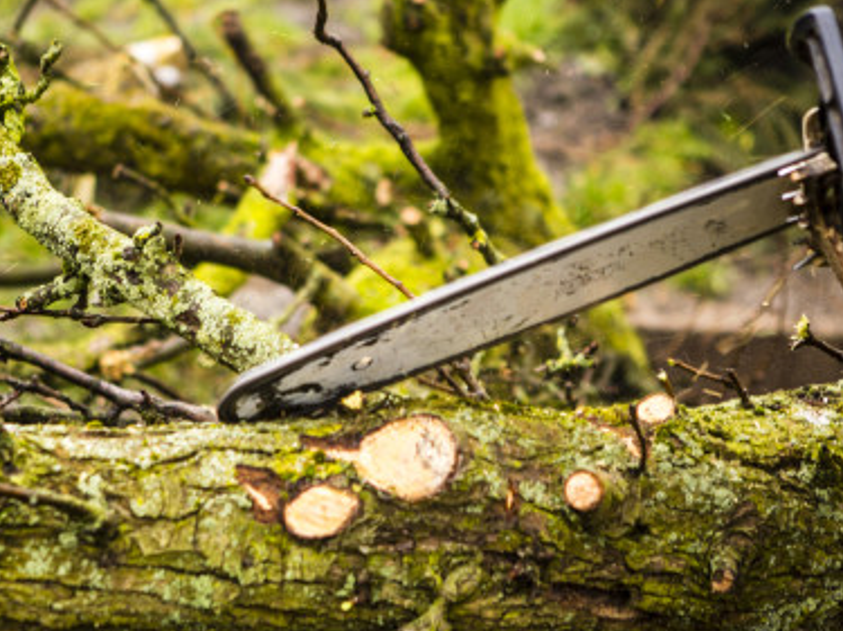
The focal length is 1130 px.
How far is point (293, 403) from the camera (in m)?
0.57
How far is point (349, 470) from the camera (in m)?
0.55
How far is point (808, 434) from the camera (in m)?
0.62
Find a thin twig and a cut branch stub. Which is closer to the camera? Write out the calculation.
Thin twig: pixel (50, 364), depth ≈ 71.1 cm
Cut branch stub: pixel (405, 456), depth ≈ 55.4 cm
Compare the depths: 55.4 < 71.1
Answer: cut branch stub
